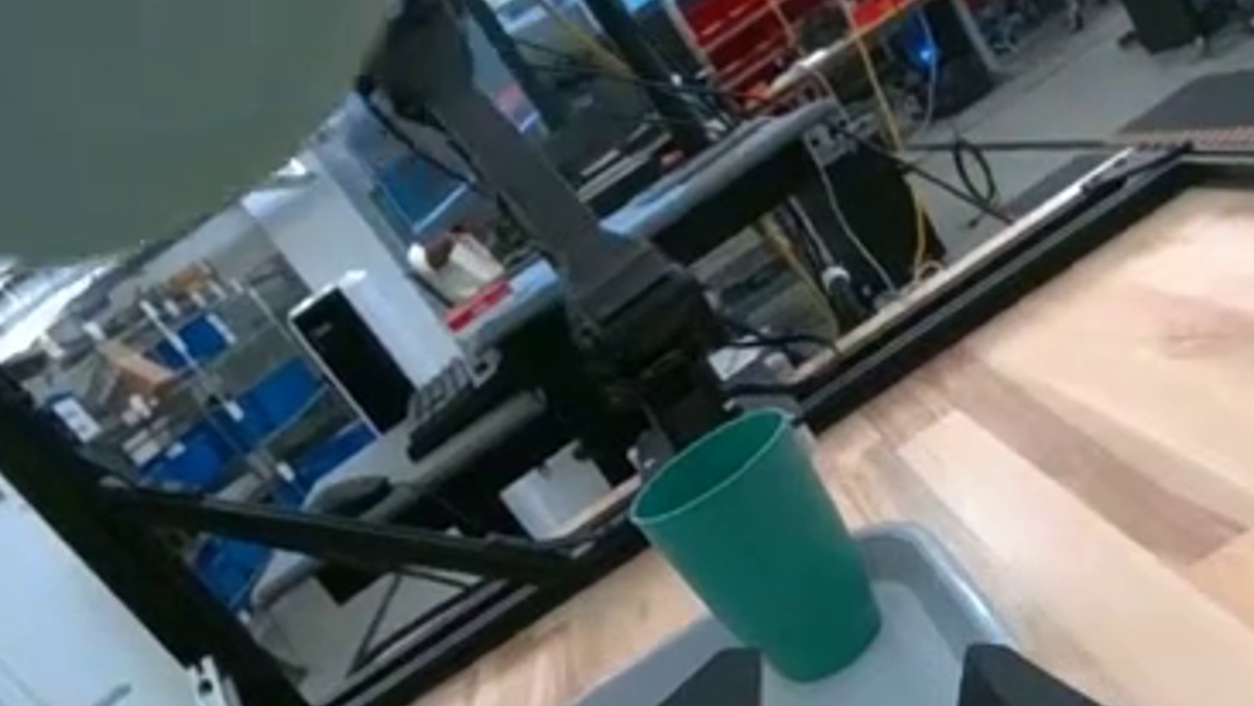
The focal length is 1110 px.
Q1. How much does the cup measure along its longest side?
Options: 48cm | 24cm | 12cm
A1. 12cm

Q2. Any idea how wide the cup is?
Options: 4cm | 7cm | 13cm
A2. 7cm

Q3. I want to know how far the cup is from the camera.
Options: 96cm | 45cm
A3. 45cm

